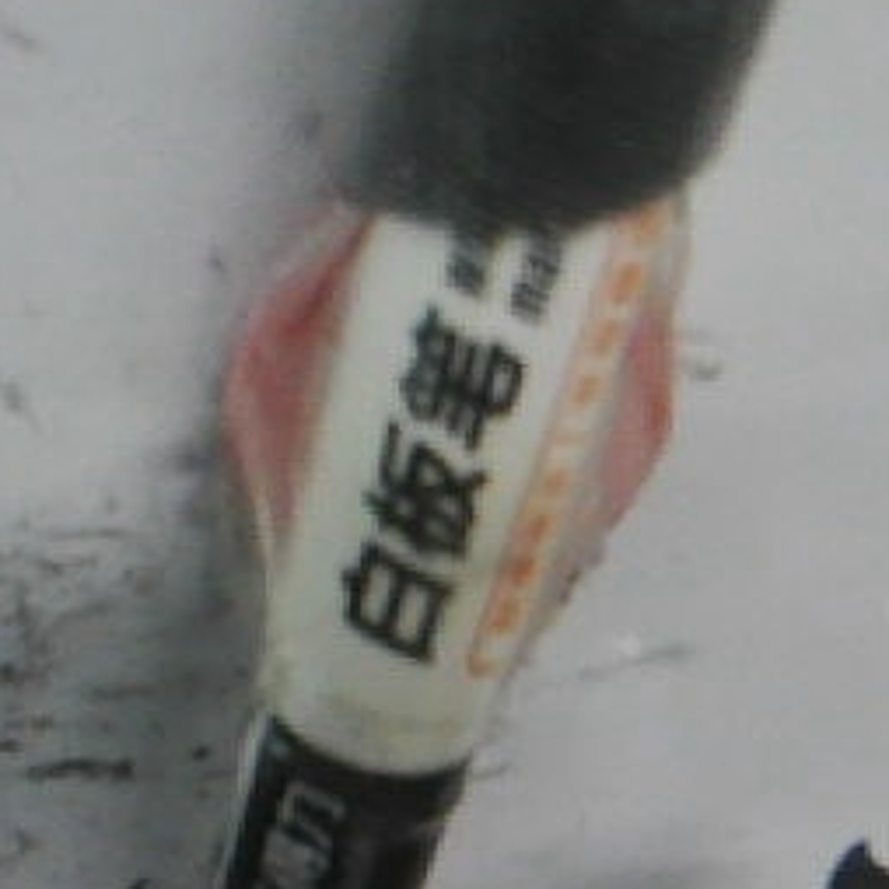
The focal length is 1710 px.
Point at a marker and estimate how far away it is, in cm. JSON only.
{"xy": [449, 386], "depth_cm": 9.3}
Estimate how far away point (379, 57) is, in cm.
10.8
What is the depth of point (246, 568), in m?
0.130
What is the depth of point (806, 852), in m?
0.148
